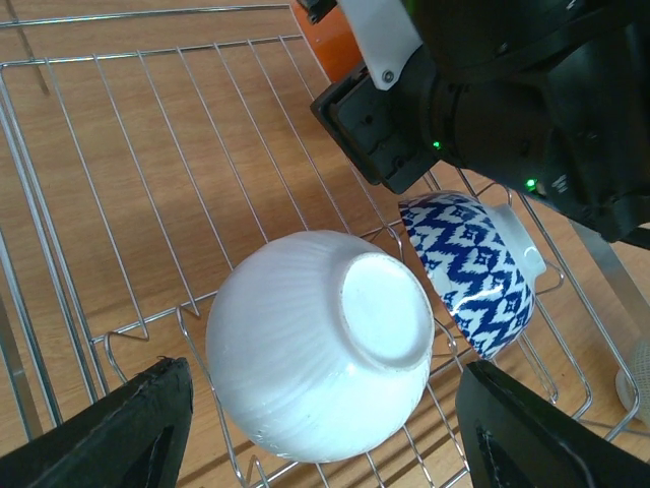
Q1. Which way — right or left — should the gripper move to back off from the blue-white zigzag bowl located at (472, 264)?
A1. left

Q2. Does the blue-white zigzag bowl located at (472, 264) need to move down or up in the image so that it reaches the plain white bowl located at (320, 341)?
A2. down

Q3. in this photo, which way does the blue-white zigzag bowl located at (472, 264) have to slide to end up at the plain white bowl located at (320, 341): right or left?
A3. left

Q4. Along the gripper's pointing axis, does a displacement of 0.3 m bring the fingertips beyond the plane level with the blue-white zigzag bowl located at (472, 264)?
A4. yep

